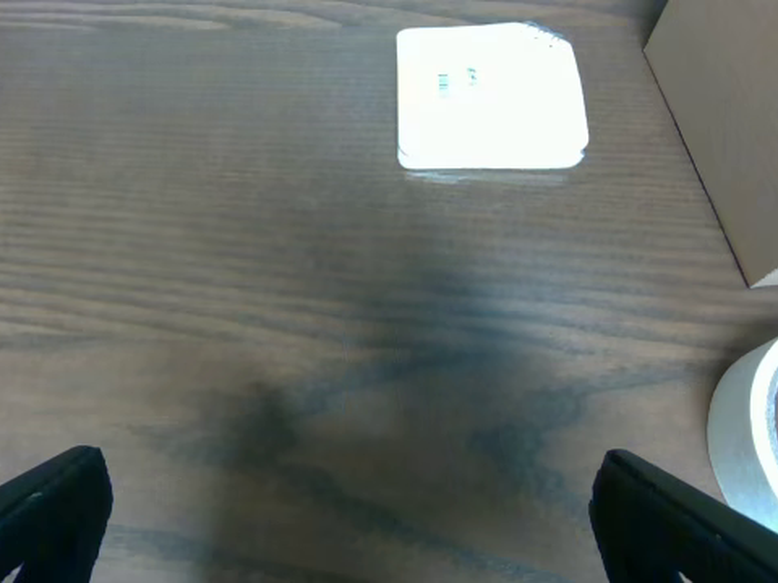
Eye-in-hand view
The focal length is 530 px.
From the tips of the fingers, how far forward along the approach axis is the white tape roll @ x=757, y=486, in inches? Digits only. 1.7
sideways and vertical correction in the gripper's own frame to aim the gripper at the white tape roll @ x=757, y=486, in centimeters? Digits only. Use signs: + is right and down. [+12.4, +4.8]
